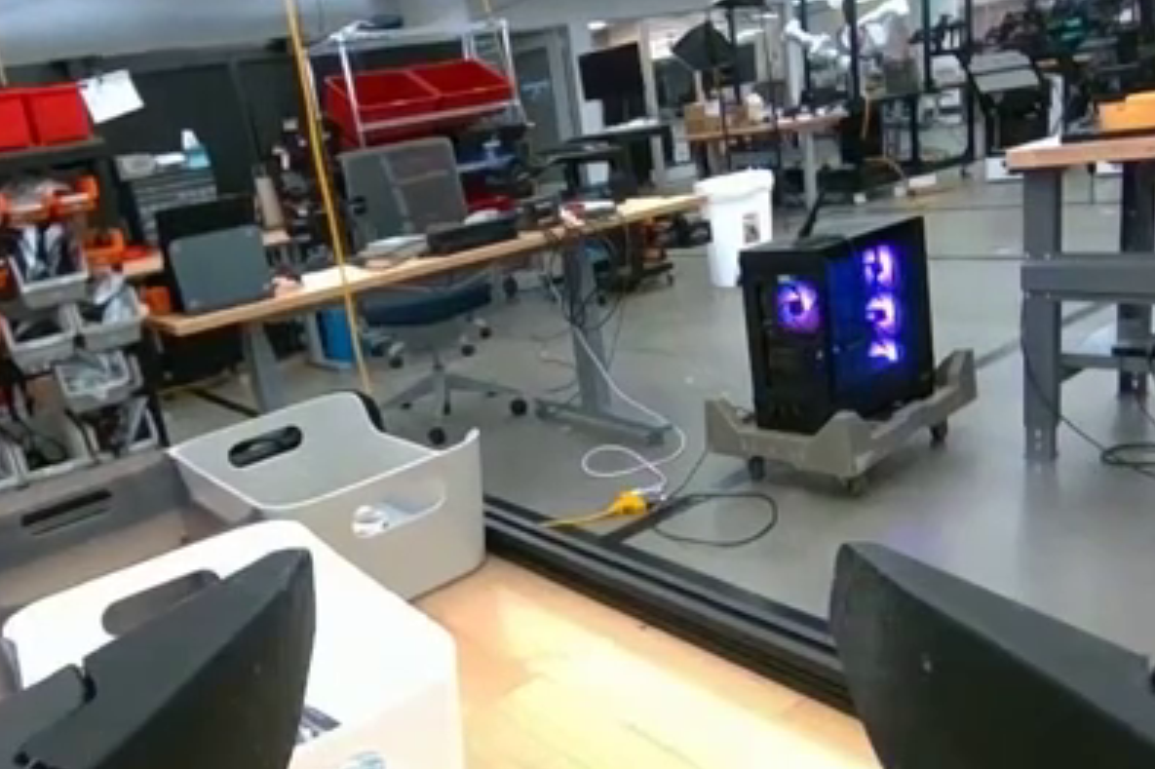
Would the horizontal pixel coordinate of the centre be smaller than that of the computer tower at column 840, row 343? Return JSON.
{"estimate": "yes"}
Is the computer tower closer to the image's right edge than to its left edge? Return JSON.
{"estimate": "yes"}
